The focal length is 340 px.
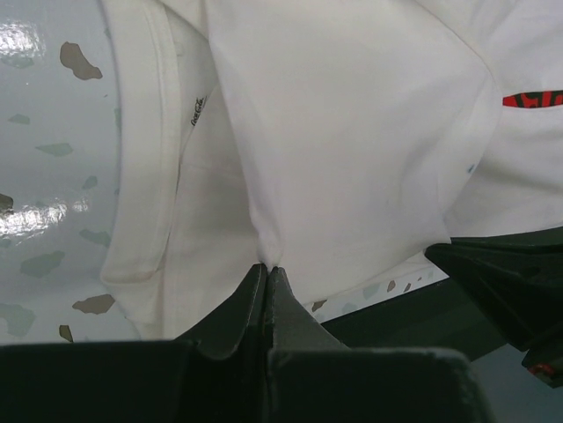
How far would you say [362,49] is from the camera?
0.213 metres

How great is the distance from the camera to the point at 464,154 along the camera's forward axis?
253 mm

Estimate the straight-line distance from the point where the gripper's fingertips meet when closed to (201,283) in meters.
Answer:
0.085

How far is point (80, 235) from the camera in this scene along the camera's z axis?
0.595 ft

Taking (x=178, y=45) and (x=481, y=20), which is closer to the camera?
(x=178, y=45)

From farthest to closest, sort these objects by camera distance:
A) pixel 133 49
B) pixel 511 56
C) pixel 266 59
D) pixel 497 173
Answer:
pixel 497 173, pixel 511 56, pixel 266 59, pixel 133 49

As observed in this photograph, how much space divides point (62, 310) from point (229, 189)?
114 millimetres

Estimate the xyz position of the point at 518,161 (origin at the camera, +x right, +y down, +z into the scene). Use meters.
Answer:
(0.210, -0.048, 0.308)

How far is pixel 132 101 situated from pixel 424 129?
0.182 meters

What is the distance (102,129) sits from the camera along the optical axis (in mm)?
174

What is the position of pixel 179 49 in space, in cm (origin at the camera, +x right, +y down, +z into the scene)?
(-5.7, -8.7, 17.9)

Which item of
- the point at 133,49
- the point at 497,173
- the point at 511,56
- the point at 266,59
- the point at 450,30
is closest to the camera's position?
the point at 133,49

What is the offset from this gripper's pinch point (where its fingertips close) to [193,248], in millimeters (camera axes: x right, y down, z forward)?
(-49, -3, 61)

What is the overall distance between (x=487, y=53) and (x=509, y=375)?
38.6cm

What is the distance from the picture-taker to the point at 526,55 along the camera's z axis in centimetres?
27.7

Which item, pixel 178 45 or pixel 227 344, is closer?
pixel 227 344

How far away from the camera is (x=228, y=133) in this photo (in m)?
0.197

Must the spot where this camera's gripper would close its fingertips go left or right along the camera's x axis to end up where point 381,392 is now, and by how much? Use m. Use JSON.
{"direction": "right", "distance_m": 0.017}

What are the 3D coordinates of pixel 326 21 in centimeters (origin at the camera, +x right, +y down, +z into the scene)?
(2.3, -11.2, 19.9)

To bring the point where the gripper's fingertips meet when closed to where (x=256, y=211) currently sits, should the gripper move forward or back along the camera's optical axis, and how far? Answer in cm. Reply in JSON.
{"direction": "forward", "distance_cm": 2.1}

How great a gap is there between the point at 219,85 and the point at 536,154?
297 mm

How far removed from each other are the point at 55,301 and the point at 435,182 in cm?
25.1

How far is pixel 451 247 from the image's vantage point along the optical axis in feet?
0.736

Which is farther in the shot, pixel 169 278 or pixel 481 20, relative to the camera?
pixel 481 20

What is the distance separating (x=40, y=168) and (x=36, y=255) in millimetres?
45

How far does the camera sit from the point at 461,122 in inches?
9.83

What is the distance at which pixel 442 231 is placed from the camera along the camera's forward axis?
23.8 centimetres
